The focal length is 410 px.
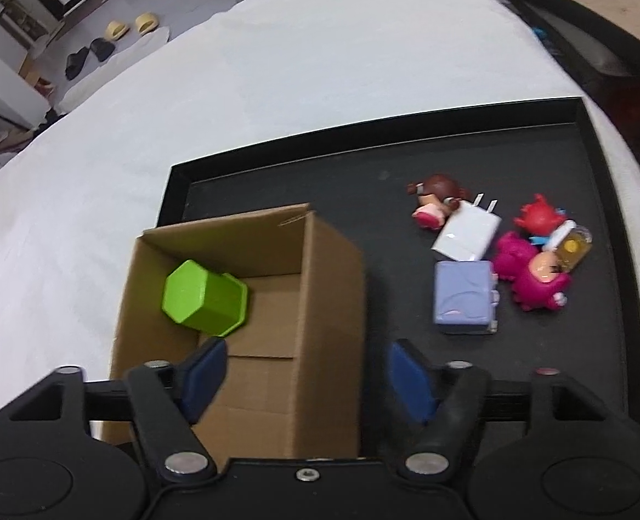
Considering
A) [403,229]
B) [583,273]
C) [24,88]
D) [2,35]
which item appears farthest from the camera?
[2,35]

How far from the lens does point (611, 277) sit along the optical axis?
10.17 inches

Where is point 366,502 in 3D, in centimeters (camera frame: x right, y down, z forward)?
(0.7, 3.4, 5.0)

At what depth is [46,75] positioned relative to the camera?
193.9 cm

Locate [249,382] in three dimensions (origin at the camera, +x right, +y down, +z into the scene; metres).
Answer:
(-0.053, 0.093, 0.300)

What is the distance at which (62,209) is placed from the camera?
1.740ft

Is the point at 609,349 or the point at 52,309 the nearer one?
the point at 609,349

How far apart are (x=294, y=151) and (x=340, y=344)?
0.21m

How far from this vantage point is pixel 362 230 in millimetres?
344

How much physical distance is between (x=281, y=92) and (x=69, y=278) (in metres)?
0.36

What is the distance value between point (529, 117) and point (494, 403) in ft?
1.01

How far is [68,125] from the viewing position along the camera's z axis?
631 millimetres

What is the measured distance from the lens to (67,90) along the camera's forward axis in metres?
1.68

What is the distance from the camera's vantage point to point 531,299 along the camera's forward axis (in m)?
0.26

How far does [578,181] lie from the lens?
0.29 meters

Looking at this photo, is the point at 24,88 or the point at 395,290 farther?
the point at 24,88

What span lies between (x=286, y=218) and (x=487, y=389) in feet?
0.60

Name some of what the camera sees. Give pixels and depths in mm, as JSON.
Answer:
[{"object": "white charger", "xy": [466, 236], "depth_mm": 290}, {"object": "lilac block", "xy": [463, 297], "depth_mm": 255}, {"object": "black tray", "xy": [406, 159], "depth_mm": 351}, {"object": "box", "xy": [328, 301], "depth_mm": 238}]
